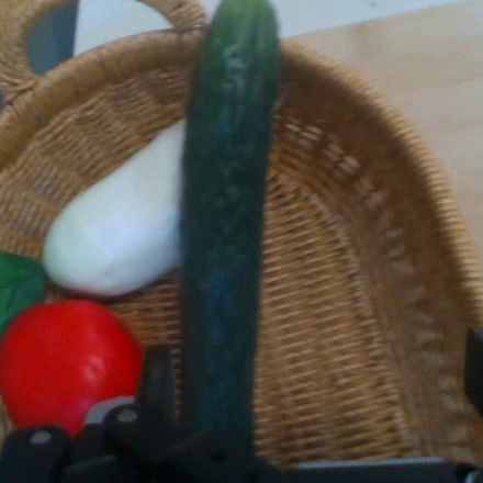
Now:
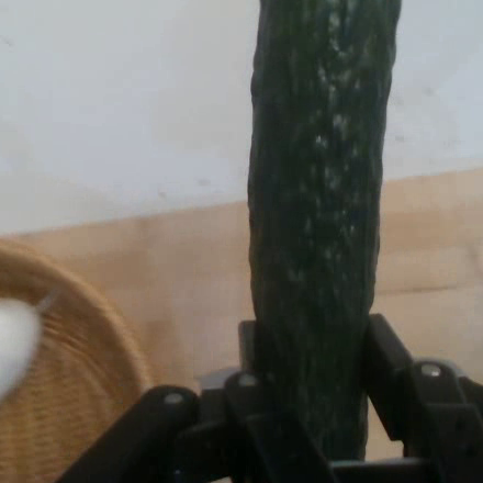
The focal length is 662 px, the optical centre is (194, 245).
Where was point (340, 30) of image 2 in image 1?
out of view
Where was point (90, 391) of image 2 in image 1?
[318, 216]
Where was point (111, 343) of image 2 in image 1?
[362, 146]
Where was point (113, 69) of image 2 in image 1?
out of view
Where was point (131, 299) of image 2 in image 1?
hidden
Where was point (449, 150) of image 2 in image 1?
out of view
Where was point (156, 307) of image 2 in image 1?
hidden
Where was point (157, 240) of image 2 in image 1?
[385, 47]
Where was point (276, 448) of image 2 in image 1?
on the gripper
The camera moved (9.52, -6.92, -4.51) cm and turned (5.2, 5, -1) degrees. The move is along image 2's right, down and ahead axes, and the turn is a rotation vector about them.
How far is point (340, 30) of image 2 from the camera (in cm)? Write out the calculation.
Same point in image 1: out of view, so can't triangulate
Estimated depth ~ 14.5 cm
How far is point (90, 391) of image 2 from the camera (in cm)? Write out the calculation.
Same point in image 1: (318, 216)
Lens distortion: small
Without the rotation = (318, 216) rotated by (-5.2, -5, 1) degrees = (259, 278)
Parallax in x = 259 - 90 = 169 px
Pixels from centre = 259 - 194 = 65 px
Depth = (focal length * move right - pixels from centre * move ahead) / parallax = (662 * 9.52 - 65 * (-4.51)) / 169 = (6302.24 - (-293.15)) / 169 = 6595.39 / 169 = 39.0 cm
